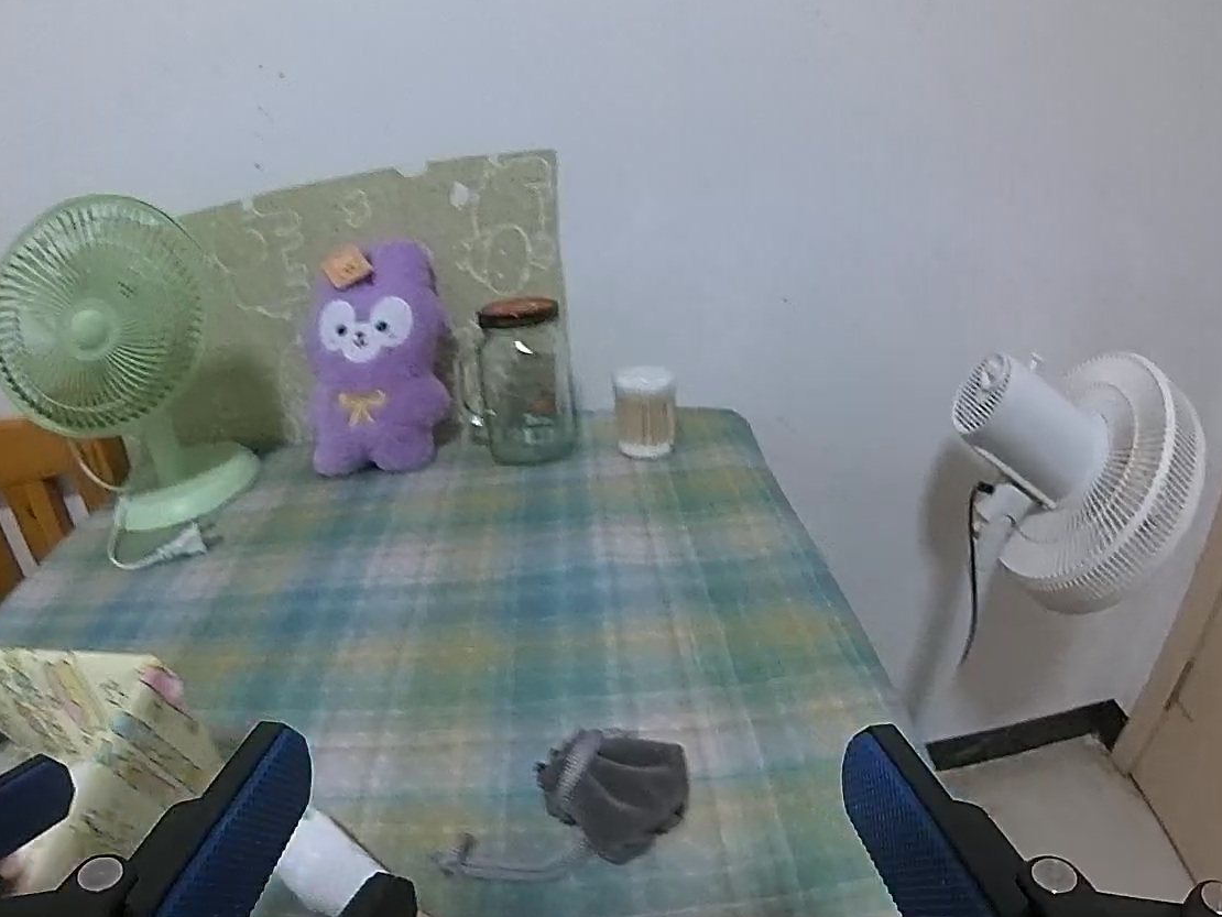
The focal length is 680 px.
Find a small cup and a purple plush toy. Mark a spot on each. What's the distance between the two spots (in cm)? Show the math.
Small cup: at (644, 391), depth ≈ 57.3 cm
Purple plush toy: at (374, 331), depth ≈ 57.8 cm
Offset in the image plane ≈ 25.0 cm
Depth offset = 57.8 − 57.3 = 0.5 cm
Distance = √(offset in the image plane² + depth offset²) = √(25.0² + 0.5²) = 25.0 cm
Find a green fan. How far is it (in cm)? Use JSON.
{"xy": [94, 297], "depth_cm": 42.5}
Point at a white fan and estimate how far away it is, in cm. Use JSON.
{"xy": [1103, 451], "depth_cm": 51.0}
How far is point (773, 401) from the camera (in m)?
0.706
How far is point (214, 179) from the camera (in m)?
0.558
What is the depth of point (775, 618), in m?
0.394
